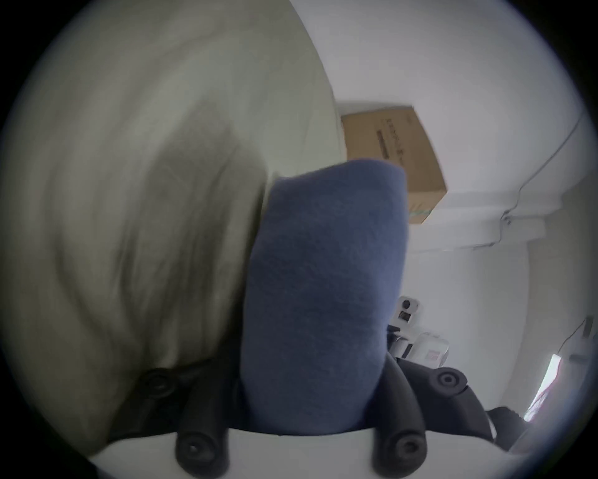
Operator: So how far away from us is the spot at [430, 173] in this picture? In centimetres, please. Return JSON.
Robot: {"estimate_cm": 65.3}
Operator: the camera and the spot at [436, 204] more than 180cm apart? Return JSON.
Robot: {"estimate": false}
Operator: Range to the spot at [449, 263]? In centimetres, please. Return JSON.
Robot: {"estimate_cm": 202.2}
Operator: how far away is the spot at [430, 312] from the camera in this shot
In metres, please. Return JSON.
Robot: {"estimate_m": 2.010}
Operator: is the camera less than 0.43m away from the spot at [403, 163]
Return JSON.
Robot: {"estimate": false}
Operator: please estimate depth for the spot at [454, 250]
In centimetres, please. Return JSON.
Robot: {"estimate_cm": 200.5}
